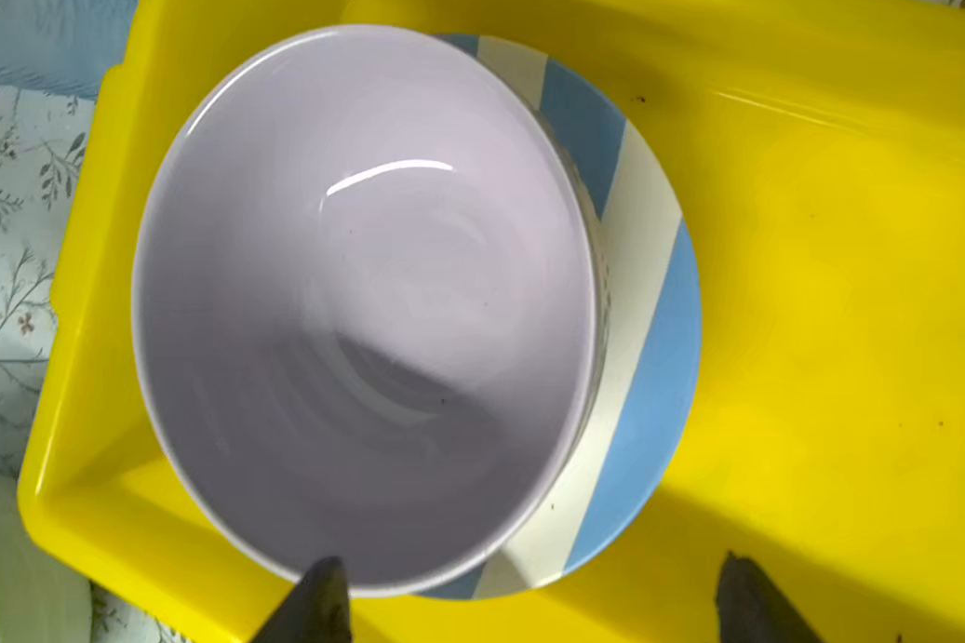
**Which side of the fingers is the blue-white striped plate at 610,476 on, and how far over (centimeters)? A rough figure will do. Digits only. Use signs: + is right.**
+3

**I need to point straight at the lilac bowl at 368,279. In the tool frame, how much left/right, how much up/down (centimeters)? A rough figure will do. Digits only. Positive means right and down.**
(-6, +4)

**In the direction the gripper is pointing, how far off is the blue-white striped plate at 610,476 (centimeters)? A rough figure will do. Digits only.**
10

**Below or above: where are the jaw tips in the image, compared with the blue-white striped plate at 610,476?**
below

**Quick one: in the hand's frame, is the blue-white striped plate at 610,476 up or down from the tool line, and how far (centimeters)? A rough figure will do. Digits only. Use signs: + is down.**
+9

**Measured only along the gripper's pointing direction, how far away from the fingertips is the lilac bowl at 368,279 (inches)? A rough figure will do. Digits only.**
6

